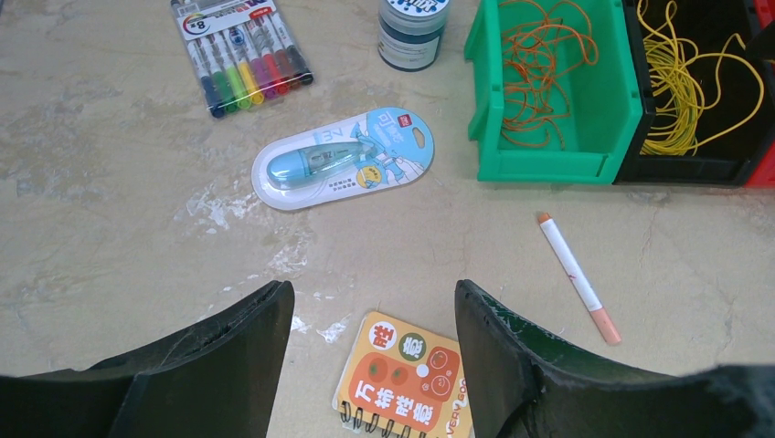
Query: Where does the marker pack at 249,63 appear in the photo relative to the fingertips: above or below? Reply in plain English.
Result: The marker pack at 249,63 appears above the fingertips in the photo.
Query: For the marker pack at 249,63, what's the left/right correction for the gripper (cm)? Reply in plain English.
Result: Roughly 12.9 centimetres to the left for the marker pack at 249,63.
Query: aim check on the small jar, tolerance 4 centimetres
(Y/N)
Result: Y
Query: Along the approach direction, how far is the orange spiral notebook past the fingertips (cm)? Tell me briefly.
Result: 2.3 centimetres from the fingertips.
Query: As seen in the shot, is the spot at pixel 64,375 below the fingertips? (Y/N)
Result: Y.
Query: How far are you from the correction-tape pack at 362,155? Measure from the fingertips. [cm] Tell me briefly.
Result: Estimated at 22.4 centimetres.
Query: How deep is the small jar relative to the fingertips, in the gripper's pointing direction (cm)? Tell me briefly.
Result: The small jar: 26.9 centimetres.
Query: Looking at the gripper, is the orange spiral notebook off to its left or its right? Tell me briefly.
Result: Confirmed: right.
